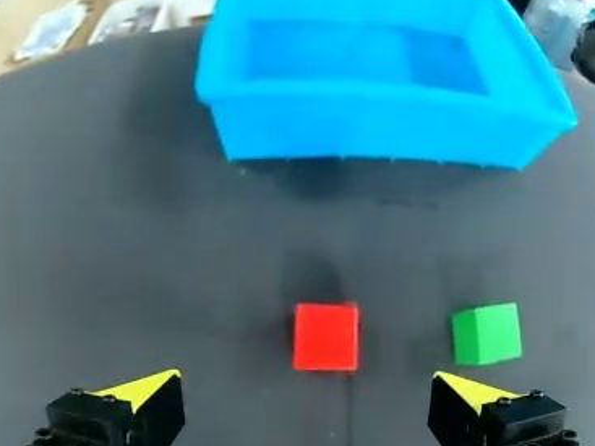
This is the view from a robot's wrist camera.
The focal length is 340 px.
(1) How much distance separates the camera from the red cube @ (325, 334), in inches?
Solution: 6.0 in.
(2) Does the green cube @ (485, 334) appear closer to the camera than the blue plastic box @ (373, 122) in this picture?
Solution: Yes.
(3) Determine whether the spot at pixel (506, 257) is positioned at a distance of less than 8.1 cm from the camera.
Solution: No.
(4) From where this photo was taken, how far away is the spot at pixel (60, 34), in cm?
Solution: 98.4 cm.
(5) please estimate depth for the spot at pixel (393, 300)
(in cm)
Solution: 18.7 cm.
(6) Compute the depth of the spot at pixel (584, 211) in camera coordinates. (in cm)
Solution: 21.5 cm.
